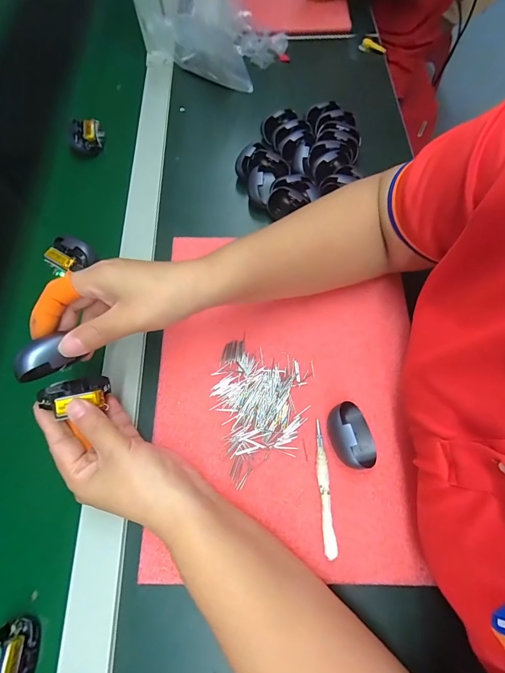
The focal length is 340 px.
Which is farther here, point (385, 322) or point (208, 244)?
point (208, 244)

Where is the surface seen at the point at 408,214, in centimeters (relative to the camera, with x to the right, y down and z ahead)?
(12.7, -9.9, 27.5)

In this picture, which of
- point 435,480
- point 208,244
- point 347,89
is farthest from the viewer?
point 347,89

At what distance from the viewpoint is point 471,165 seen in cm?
21.4

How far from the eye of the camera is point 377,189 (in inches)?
12.82

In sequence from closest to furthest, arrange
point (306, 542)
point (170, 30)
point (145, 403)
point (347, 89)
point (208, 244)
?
point (306, 542)
point (145, 403)
point (208, 244)
point (170, 30)
point (347, 89)

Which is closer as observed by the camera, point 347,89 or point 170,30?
point 170,30

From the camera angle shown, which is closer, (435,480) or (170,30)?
(435,480)

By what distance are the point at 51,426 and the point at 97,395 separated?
4.2cm

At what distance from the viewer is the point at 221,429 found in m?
0.324

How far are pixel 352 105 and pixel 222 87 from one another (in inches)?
10.30

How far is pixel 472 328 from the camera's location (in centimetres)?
21.6

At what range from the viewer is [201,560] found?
234mm

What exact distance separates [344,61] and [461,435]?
24.93 inches

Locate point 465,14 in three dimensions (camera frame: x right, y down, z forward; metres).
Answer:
(0.660, -0.998, 1.049)

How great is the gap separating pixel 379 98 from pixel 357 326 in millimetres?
506

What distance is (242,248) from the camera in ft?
0.930

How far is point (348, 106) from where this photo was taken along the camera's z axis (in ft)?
2.101

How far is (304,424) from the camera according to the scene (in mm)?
324

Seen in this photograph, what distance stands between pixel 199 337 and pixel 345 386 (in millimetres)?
159

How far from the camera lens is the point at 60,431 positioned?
27.6 cm

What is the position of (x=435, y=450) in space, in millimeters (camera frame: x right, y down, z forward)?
(131, 81, 242)
